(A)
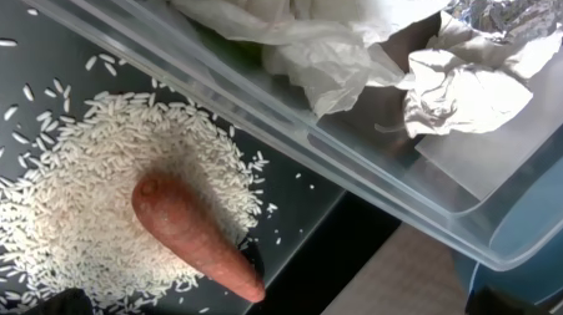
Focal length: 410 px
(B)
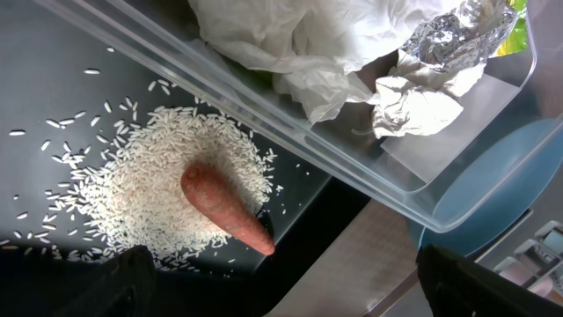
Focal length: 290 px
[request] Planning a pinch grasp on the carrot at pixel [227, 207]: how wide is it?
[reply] 25 mm
